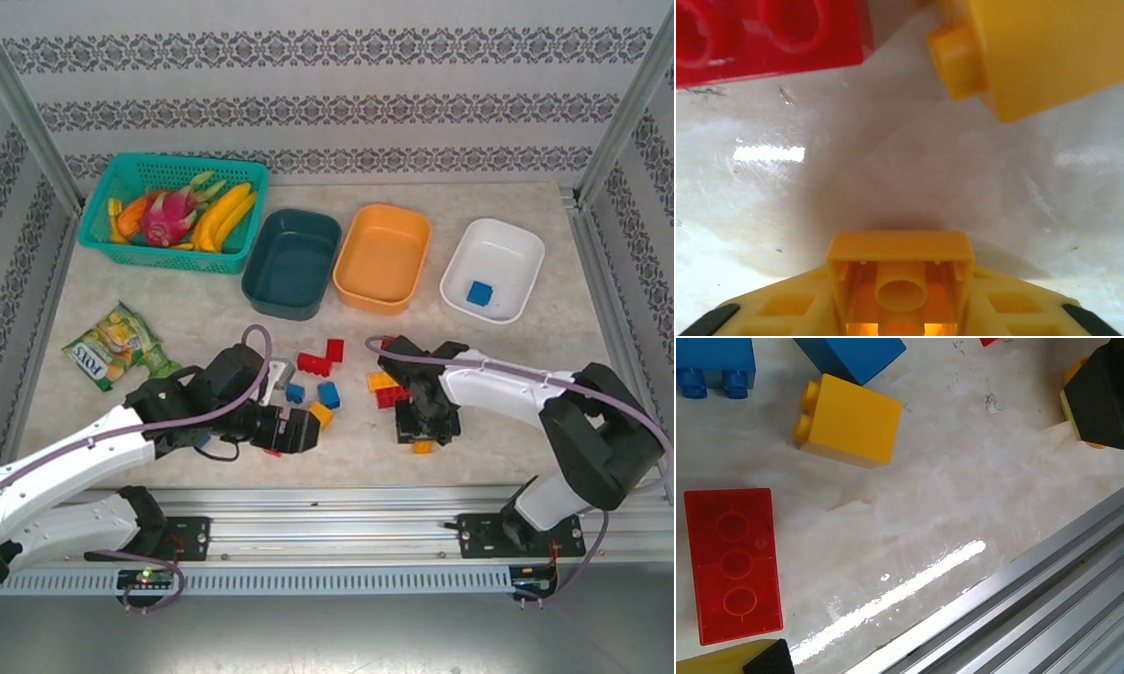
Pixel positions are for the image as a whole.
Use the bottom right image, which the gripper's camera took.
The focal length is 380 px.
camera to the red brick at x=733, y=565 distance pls 0.161 m.
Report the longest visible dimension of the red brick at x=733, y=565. 0.063 m.
